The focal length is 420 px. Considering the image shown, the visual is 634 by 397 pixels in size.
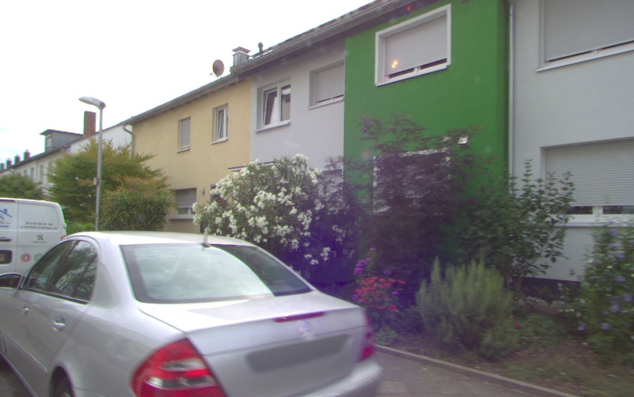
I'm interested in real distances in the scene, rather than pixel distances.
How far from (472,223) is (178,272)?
14.7 feet

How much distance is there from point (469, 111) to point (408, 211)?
2358 millimetres

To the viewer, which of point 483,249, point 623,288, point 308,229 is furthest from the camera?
point 308,229

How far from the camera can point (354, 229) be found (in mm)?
7655

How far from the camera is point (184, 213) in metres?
17.5

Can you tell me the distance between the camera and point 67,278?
10.6ft

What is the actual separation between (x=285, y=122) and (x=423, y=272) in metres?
7.52

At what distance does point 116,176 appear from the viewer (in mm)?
13982

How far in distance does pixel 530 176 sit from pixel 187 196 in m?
12.9

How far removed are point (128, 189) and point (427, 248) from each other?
10.9 metres

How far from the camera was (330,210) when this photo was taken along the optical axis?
707cm

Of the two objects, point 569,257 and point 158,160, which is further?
point 158,160

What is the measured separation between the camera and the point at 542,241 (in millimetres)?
5684

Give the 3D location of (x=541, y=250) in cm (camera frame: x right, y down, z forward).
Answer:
(359, 81, 653)

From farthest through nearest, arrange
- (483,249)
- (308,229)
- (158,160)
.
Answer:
(158,160), (308,229), (483,249)

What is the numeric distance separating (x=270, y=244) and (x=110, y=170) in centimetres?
1016

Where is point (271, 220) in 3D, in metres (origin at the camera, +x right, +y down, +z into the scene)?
(-0.69, 0.32, 6.33)

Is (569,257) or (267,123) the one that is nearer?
(569,257)

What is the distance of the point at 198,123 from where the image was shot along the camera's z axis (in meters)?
15.9

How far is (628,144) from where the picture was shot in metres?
6.46

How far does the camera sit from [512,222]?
212 inches

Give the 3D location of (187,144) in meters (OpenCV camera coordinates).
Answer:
(-5.09, -2.02, 16.65)
